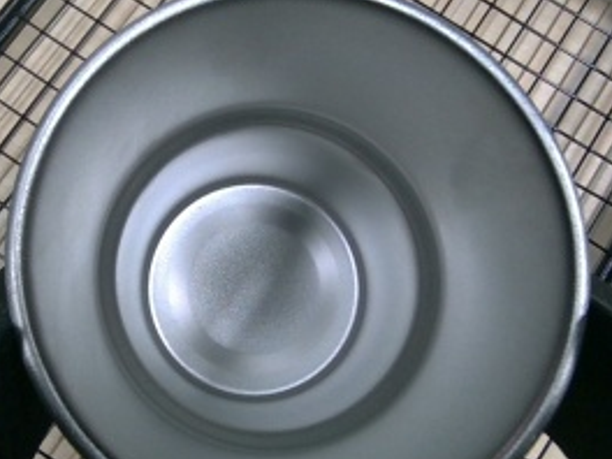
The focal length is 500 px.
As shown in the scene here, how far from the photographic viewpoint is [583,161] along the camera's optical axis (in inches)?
7.18

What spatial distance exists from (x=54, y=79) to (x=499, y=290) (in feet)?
0.490

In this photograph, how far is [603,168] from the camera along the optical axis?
7.27 inches

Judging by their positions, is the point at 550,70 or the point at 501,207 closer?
the point at 501,207

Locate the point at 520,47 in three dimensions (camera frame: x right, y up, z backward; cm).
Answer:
(7.3, 6.3, -18.6)

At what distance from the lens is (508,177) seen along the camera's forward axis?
7.9 cm

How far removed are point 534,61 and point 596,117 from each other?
0.093 ft

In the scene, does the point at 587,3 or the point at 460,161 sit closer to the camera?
the point at 460,161

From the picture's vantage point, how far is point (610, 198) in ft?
0.603

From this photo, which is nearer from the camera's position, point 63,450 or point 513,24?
point 63,450

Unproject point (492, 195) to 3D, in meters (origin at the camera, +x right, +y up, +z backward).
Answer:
(0.028, 0.005, -0.082)

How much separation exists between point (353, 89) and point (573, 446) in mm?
63

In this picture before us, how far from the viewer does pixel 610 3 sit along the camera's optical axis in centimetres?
19.2

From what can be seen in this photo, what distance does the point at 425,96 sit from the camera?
3.16 inches

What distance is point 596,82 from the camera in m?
0.188

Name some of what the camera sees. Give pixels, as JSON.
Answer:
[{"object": "steel cup", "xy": [297, 239]}]

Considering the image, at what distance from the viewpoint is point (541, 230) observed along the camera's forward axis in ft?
0.251
